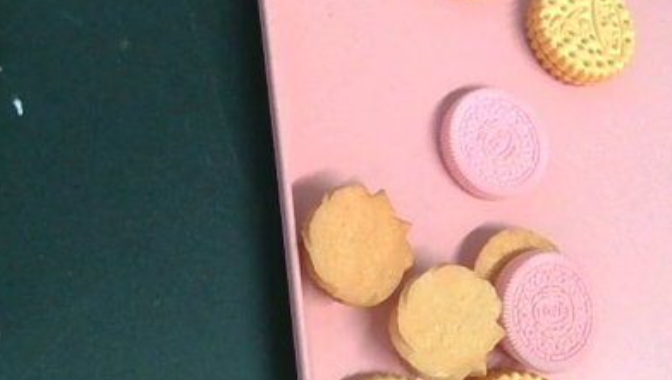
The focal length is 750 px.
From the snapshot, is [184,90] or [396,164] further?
[396,164]

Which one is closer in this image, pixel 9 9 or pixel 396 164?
pixel 9 9

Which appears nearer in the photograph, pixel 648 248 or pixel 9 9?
pixel 9 9

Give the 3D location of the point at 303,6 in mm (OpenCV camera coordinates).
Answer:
(-13, -69, 288)

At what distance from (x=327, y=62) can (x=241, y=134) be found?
0.146 feet

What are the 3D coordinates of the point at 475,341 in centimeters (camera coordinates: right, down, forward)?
(4.7, 5.3, 26.4)

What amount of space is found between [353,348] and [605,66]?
0.518 ft

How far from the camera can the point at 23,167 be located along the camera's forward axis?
236 mm

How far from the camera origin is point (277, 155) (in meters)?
0.257

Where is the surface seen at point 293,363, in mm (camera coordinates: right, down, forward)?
(-15, 60, 254)

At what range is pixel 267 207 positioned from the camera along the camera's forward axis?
265 millimetres

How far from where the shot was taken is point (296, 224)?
0.264 metres

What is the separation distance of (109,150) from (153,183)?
0.061 feet

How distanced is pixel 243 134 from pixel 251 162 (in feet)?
0.035

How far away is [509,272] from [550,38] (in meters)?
0.099

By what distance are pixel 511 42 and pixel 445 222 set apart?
0.084 metres

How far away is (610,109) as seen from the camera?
33.2 centimetres

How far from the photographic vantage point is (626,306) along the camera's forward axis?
0.310m

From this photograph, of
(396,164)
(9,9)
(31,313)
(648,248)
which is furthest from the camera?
(648,248)

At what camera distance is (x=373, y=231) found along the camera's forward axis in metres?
0.258

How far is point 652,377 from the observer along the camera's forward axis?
0.307 meters

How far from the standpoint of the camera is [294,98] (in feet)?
0.908

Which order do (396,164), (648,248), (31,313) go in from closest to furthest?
(31,313)
(396,164)
(648,248)
